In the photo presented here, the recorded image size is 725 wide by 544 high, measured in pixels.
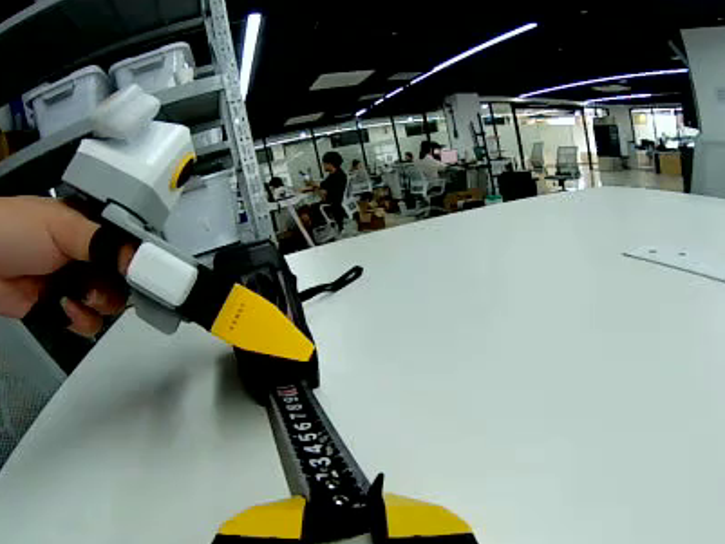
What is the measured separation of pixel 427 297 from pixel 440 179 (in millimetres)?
4752

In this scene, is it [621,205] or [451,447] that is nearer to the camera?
[451,447]

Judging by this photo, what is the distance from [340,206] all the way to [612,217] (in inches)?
167.31

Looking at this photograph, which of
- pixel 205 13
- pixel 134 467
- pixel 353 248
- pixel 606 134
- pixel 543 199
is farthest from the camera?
pixel 606 134

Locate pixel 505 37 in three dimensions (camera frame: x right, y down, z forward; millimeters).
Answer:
(1811, -3037, 3965)

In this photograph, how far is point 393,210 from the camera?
206.24 inches

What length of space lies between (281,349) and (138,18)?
1702 millimetres

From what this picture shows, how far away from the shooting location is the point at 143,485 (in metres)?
0.141

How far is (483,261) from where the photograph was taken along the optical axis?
1.277 feet

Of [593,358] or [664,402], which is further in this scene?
[593,358]

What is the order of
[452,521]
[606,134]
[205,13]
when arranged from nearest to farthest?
[452,521] → [205,13] → [606,134]

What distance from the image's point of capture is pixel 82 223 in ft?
0.550

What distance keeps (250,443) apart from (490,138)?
605.5 centimetres

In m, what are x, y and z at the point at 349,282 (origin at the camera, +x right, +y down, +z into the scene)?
(-0.013, 0.011, 0.403)

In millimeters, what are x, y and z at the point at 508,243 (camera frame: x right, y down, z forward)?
(179, -38, 445)

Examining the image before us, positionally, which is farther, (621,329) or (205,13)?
(205,13)

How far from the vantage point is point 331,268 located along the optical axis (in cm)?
49.1

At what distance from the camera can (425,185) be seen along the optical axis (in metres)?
4.831

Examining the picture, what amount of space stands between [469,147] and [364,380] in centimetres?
580.8

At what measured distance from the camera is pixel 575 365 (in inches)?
6.84

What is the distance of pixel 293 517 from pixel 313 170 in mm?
5677

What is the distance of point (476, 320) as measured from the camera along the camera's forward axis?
0.253 m

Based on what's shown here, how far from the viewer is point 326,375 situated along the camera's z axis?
222mm
